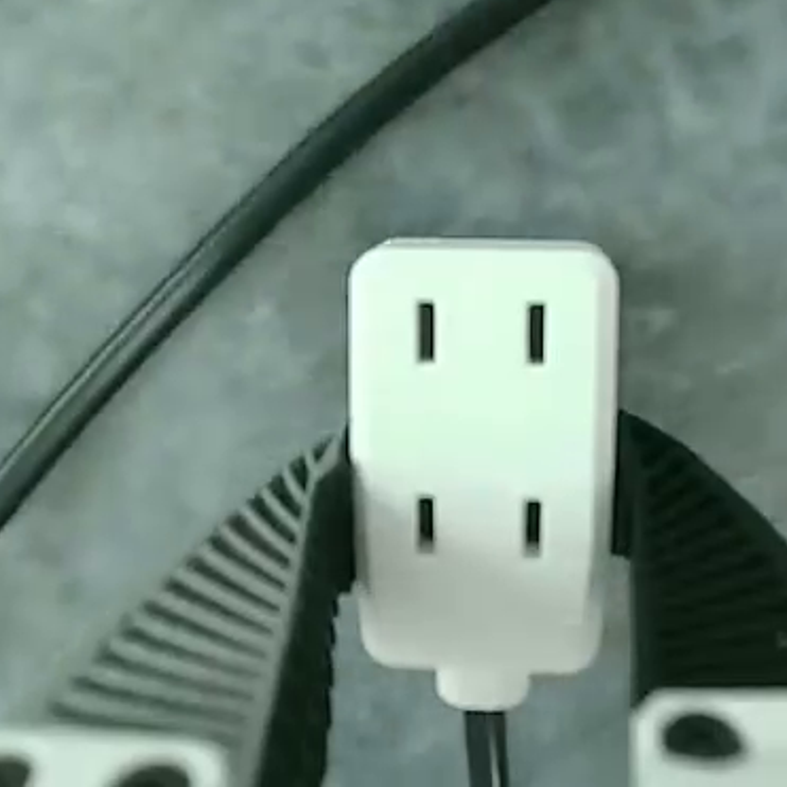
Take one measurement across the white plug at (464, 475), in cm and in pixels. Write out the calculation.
Physical span ≈ 3.0 cm
Edge pixels: (355, 475), (611, 475)
Span in the image = 611 - 355 = 256 px
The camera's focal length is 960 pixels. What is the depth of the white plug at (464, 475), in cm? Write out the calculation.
Depth = focal length · physical span / span in the image = 960 · 3.0 / 256 = 11.2 cm
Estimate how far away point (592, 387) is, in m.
0.108
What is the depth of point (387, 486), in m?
0.111
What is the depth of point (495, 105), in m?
0.119
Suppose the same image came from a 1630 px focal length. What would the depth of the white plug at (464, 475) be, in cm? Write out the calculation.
Depth = focal length · physical span / span in the image = 1630 · 3.0 / 256 = 19.1 cm
